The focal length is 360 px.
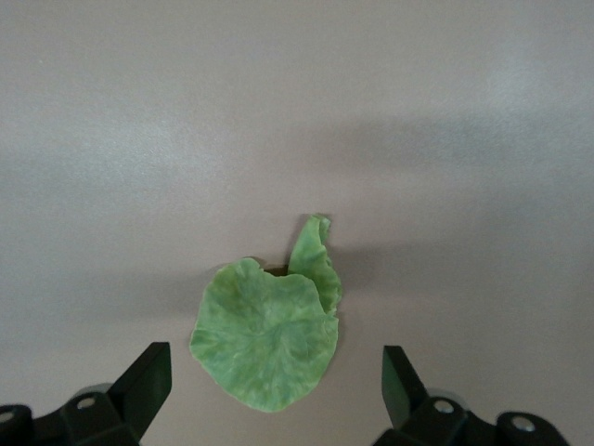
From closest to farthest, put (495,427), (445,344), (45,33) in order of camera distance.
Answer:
1. (495,427)
2. (45,33)
3. (445,344)

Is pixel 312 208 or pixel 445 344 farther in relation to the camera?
pixel 445 344

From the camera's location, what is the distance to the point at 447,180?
24.3cm

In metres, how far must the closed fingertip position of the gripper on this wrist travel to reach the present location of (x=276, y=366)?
0.110

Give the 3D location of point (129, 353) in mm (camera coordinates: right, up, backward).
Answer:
(-128, -95, -268)

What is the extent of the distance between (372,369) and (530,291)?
0.129m

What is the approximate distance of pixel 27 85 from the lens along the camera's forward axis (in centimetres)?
22.9

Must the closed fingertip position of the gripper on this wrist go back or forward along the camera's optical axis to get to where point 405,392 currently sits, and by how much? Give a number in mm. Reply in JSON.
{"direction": "back", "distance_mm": 47}

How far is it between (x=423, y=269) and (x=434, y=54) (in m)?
0.143

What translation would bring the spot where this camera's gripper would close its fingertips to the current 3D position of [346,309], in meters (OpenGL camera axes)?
(0.044, 0.002, -0.098)

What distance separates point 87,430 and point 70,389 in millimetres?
224

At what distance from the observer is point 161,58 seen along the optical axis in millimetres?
227

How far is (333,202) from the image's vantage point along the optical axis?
246mm

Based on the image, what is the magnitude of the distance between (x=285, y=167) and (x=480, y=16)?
0.154 meters

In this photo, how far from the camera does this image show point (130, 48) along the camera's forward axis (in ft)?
0.739

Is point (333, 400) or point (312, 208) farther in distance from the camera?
point (333, 400)

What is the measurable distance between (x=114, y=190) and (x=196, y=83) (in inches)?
3.57

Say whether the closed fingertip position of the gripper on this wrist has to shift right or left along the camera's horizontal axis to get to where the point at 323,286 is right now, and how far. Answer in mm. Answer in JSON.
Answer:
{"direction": "right", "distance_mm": 26}

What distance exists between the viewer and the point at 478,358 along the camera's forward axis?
270mm

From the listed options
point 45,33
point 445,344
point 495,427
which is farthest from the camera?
point 445,344

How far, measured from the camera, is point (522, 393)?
27.6 centimetres

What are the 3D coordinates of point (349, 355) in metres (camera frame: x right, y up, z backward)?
(0.037, -0.096, -0.270)

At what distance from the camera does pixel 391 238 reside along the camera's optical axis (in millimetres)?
251

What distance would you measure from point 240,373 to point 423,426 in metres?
0.197

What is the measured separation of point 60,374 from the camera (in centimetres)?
27.1

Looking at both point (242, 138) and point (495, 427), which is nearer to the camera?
point (495, 427)

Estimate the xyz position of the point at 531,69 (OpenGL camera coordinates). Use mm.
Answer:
(149, 101, -229)
